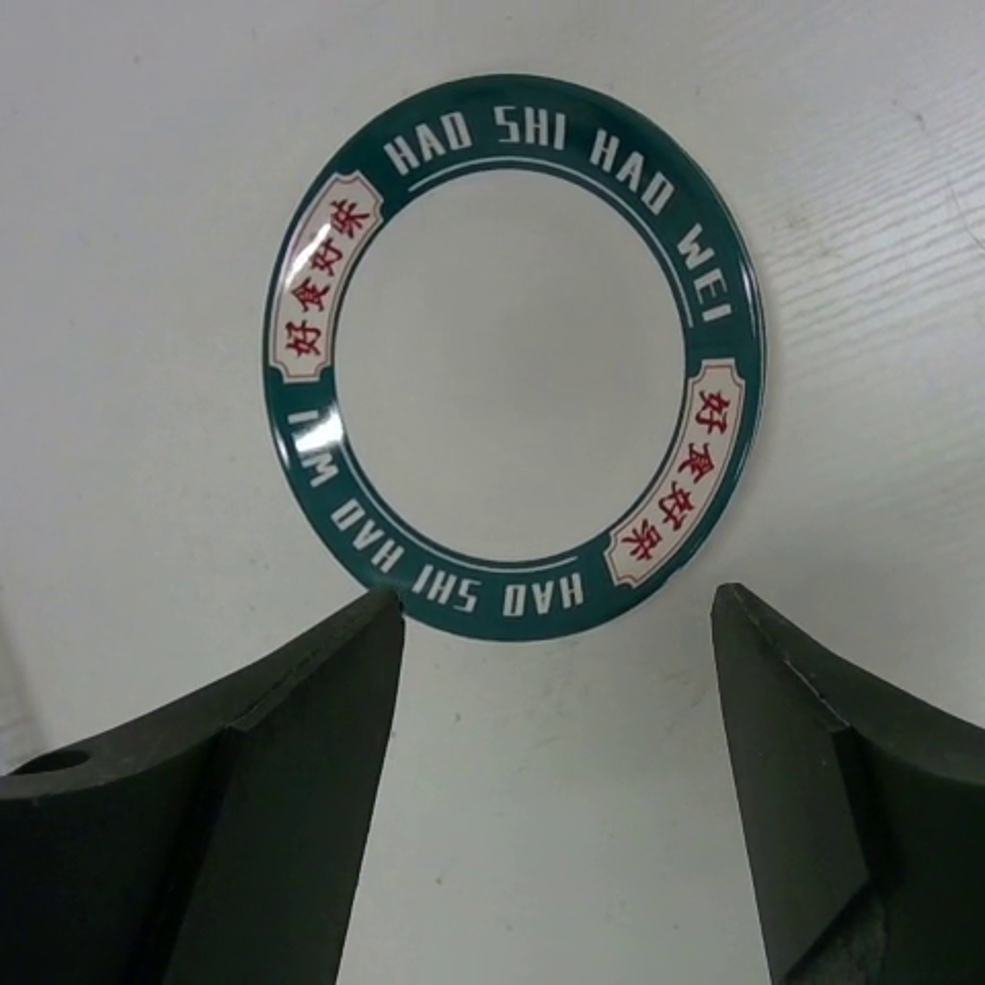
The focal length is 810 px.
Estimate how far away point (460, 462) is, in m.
0.284
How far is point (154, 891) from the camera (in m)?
0.065
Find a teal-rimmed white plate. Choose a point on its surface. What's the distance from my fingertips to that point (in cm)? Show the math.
Where the fingertips would meet: pixel (556, 603), depth ~ 14.9 cm
Teal-rimmed white plate: pixel (520, 339), depth ~ 27.0 cm
Ahead = object depth - fingertip depth = 27.0 - 14.9 = 12.1 cm
Right of the fingertips ~ -1.6 cm
Down from the fingertips ~ -7.2 cm
Total distance = sqrt(ahead**2 + right**2 + down**2) = sqrt(12.1**2 + (-1.6)**2 + (-7.2)**2) = 14.2 cm
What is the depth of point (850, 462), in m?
0.245
